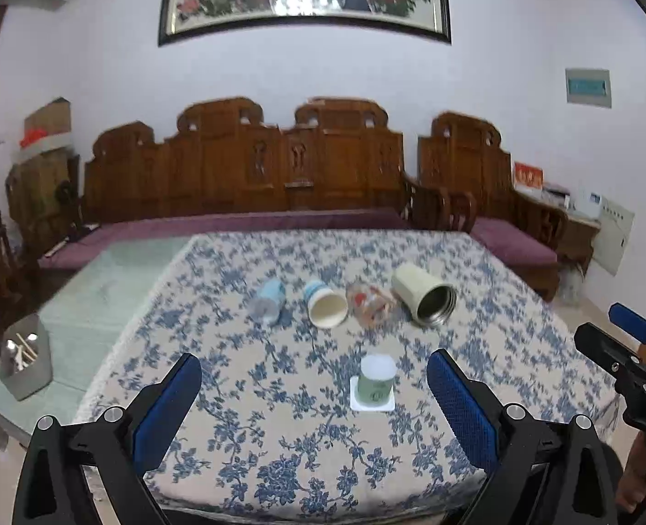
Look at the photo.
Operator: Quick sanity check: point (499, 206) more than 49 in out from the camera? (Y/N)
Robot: Y
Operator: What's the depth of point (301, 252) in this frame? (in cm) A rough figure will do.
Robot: approx. 79 cm
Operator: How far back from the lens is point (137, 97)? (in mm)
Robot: approx. 1284 mm
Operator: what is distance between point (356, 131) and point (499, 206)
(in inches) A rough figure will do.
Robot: approx. 41 in
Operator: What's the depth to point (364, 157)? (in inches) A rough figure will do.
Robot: approx. 59 in
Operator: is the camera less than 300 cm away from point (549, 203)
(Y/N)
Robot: Y
